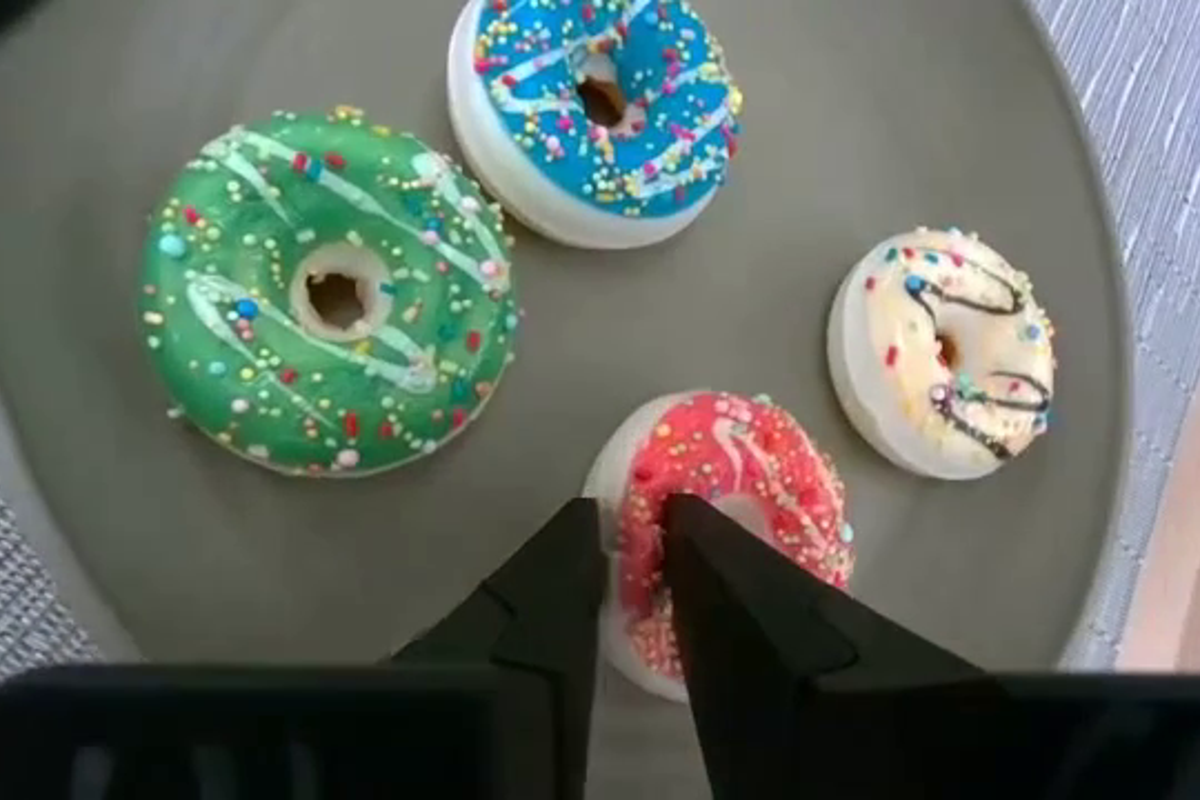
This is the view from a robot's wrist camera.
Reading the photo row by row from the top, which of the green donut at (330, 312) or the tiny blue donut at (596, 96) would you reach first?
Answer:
The tiny blue donut
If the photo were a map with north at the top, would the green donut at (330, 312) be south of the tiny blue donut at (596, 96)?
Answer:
Yes
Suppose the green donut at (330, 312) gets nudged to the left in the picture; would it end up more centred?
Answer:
No
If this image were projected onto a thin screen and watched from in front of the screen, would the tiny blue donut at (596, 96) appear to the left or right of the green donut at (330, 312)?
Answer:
Right
